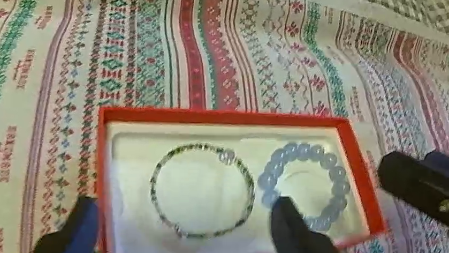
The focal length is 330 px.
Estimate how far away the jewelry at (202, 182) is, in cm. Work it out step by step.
Physical span: about 5.6 cm
Opposite edges: (202, 142), (202, 238)
Span in pixels = 238 - 142 = 96 px
Distance = focal length * physical span / span in pixels = 330 * 5.6 / 96 = 19.2 cm
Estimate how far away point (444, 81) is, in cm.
38.2
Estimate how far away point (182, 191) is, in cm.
17.9
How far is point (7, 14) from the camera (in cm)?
26.5
